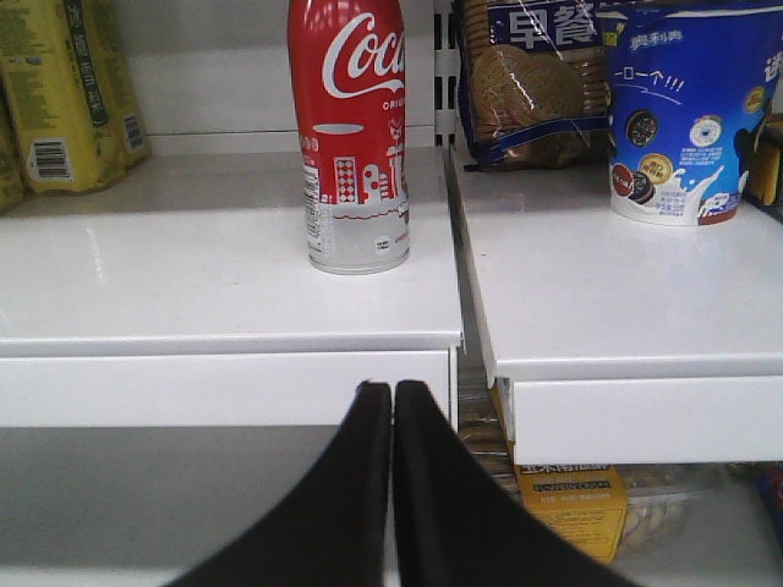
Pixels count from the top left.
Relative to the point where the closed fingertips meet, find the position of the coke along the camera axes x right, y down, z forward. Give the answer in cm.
(-1.9, -12.4, 12.5)
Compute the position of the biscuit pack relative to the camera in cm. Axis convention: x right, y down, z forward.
(9.6, -13.9, 41.4)
